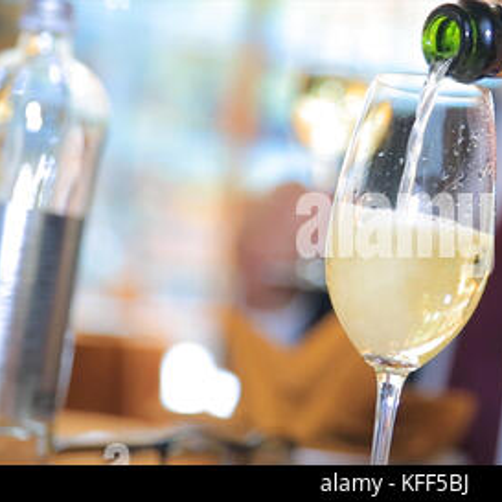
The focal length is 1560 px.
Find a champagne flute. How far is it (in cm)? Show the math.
Position in the image: (410, 227)
Opposite edges: (377, 462), (440, 72)
Size in the image = √((440 − 377)² + (462 − 72)²) = 395 px
Actual size ≈ 13.9 cm
Depth = focal length × actual size ÷ size in the image = 1560 × 13.9 ÷ 395 = 54.9 cm
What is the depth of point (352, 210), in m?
0.545
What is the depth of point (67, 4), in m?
0.677
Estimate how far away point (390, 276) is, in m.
0.545
